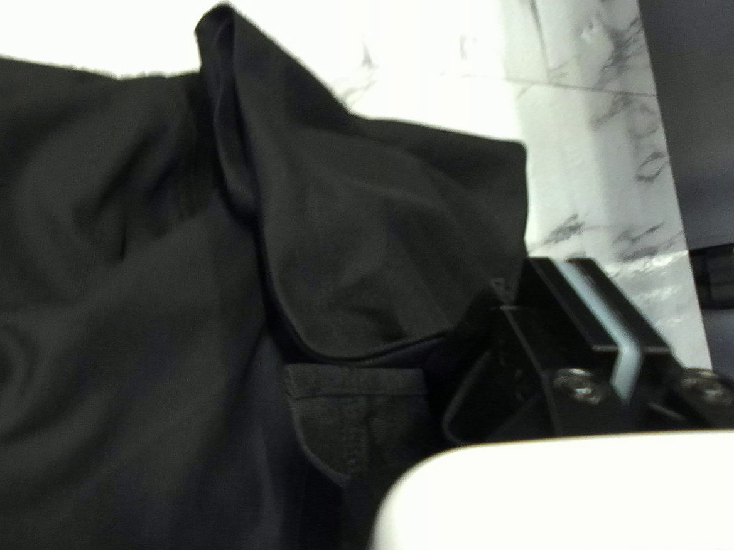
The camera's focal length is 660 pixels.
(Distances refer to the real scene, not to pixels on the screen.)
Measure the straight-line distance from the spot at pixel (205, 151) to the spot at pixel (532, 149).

roughly 25.9 cm

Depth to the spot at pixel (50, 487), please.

Its depth is about 18.9 cm.

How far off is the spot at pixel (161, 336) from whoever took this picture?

Its depth is about 21.3 cm.

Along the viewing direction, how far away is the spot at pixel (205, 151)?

It's 24.6 cm away.

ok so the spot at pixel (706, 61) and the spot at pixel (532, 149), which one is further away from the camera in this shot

I'd go with the spot at pixel (706, 61).

